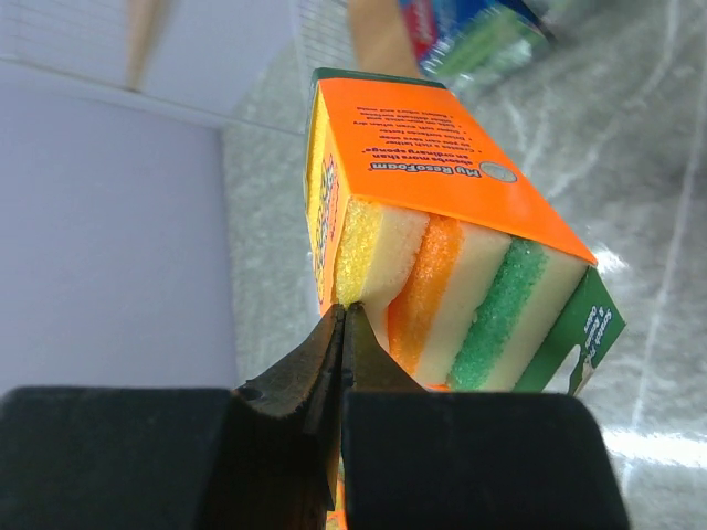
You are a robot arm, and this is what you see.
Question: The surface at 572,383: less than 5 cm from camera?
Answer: no

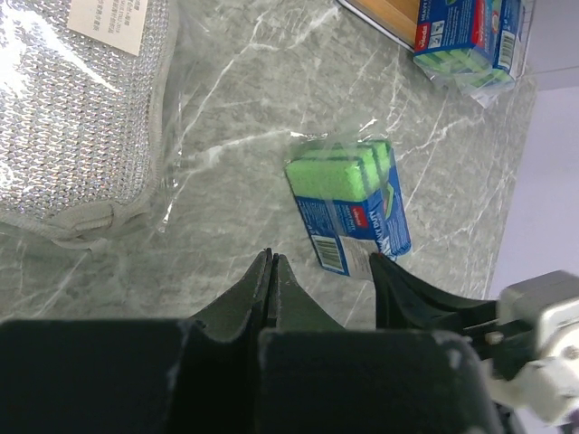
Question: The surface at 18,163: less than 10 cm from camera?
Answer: no

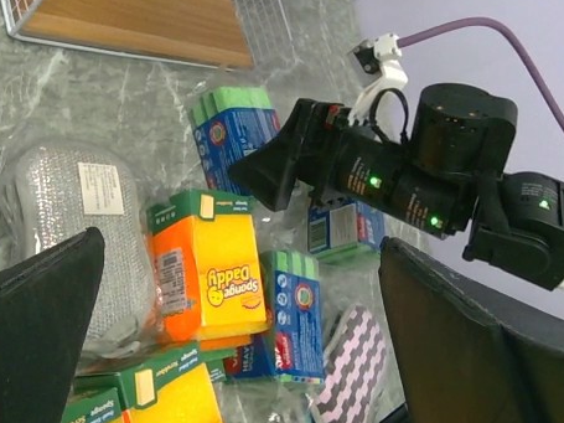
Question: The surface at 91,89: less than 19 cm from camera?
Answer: no

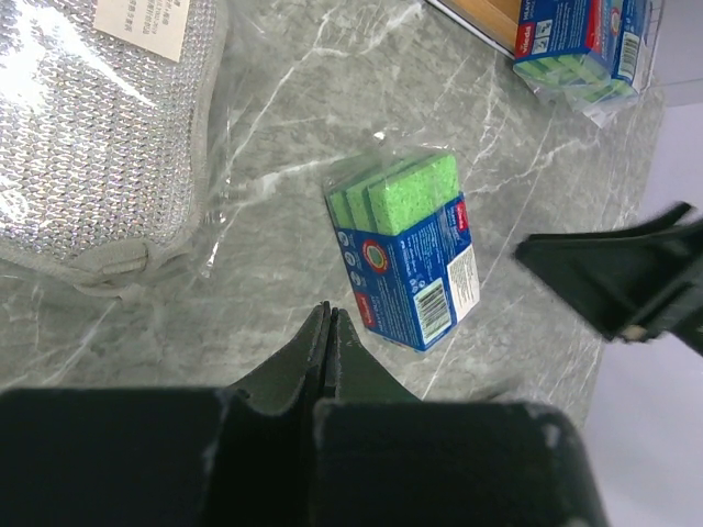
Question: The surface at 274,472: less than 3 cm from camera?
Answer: no

